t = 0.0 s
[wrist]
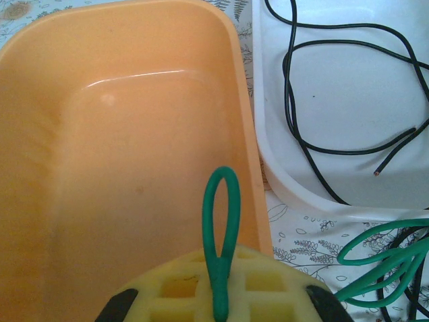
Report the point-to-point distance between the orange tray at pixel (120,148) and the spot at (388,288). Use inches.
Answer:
8.3
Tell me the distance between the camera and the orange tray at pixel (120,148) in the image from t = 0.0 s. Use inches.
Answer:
8.3
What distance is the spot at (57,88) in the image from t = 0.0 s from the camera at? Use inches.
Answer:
8.4
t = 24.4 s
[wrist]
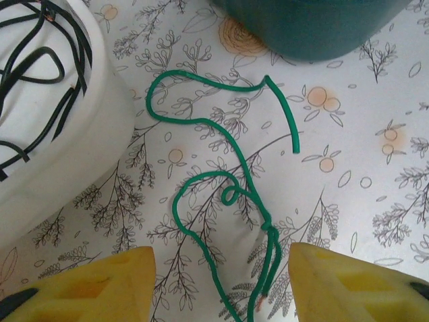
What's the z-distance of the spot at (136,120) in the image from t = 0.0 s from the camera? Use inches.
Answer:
8.7
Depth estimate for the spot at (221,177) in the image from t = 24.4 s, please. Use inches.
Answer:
6.2
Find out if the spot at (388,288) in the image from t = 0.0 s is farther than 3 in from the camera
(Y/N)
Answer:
Y
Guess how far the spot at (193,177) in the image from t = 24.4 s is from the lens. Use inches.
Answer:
6.2
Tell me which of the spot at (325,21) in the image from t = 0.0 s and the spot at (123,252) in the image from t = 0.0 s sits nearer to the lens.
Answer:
spot at (123,252) in the image from t = 0.0 s
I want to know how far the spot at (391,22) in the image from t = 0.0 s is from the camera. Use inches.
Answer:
9.4
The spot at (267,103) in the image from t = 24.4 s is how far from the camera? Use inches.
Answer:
6.4
